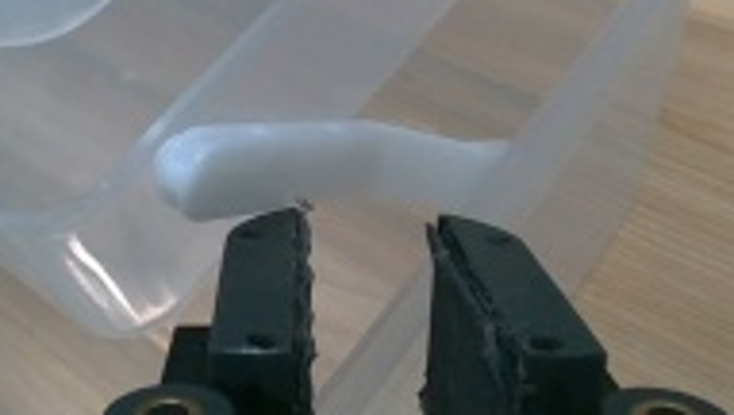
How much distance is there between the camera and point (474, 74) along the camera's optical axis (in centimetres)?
27.2

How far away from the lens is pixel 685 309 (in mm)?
218

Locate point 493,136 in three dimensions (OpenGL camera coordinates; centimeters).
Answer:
(3.7, 2.1, -25.5)

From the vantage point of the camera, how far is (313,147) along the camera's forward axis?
0.410 ft

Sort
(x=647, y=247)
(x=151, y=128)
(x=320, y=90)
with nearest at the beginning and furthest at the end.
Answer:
(x=647, y=247), (x=151, y=128), (x=320, y=90)

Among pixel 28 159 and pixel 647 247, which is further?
pixel 28 159

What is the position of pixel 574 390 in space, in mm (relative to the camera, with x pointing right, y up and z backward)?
(18, -16, -76)

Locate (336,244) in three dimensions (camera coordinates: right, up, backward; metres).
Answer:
(-0.009, -0.011, -0.240)

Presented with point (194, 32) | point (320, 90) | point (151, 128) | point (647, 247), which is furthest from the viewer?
point (194, 32)

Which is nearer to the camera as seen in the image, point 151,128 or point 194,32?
point 151,128

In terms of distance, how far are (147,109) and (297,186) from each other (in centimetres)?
17.0

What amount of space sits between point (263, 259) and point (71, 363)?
0.510 ft

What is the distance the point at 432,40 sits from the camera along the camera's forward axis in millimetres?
284

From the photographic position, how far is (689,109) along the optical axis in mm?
257

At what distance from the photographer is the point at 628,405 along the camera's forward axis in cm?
7.4

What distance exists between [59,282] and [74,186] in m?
0.041

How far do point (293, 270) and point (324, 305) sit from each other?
5.49 inches

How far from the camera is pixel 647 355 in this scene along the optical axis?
211 mm

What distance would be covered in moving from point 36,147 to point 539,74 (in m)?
0.167

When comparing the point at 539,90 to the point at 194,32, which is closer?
the point at 539,90

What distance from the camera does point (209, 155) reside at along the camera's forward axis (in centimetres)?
11.3

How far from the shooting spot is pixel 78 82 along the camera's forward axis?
0.293 metres

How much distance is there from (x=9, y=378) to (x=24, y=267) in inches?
1.30
